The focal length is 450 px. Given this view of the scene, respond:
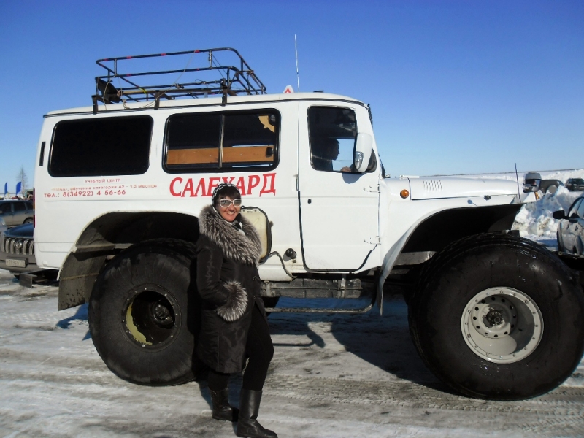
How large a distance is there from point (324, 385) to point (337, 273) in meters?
1.03

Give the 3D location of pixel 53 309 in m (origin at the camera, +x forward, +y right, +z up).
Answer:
(7.14, -3.83, -1.45)

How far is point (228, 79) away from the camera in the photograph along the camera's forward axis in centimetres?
464

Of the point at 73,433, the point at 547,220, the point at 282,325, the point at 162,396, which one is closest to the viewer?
the point at 73,433

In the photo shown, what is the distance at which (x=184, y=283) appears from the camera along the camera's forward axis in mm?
3957

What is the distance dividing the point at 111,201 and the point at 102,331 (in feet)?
4.01

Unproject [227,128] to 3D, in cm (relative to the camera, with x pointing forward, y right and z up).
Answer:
(429, -62, 87)

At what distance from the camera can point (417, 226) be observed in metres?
3.93

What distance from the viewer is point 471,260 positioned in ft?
11.9

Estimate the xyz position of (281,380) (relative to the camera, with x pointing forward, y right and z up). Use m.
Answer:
(4.19, -0.10, -1.52)

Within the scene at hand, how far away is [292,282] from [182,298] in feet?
3.41

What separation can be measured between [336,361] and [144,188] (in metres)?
2.62

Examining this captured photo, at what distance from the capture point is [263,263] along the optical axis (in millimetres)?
4188

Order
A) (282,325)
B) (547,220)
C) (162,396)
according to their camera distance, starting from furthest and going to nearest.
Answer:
(547,220), (282,325), (162,396)

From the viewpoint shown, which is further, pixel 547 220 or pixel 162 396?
pixel 547 220

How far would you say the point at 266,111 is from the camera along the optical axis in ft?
14.0

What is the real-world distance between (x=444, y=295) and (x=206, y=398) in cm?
221

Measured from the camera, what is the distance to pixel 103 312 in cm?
412

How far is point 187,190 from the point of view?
422 centimetres

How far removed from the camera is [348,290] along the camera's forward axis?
13.8 feet

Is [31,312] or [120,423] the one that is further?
[31,312]

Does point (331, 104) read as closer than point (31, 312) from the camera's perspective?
Yes

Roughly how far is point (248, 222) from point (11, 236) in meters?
7.58
